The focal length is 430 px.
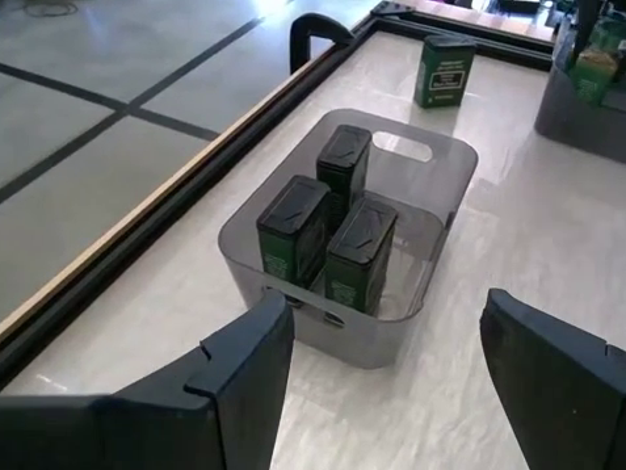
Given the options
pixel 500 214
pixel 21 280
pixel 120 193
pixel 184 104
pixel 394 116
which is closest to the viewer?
pixel 500 214

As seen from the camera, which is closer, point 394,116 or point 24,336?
point 24,336

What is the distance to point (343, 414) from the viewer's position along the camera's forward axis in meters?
0.28

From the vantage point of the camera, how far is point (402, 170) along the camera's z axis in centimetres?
39.1

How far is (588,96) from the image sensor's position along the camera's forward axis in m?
0.45

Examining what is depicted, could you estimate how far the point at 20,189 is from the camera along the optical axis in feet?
5.64

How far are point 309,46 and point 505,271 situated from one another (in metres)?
0.48

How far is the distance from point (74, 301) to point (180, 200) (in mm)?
125

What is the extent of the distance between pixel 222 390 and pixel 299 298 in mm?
201

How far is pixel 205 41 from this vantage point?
2.65 meters

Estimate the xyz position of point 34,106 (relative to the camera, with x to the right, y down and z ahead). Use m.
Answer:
(-1.331, -0.615, 2.140)

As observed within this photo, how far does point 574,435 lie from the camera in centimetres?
6.6

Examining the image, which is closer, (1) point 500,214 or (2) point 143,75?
(1) point 500,214

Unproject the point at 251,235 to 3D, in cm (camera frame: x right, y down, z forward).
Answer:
(-4.3, 0.1, 30.5)

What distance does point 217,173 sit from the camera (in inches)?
17.61

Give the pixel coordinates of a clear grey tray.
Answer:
(349, 229)

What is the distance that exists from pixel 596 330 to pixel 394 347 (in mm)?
179

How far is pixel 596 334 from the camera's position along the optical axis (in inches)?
12.61
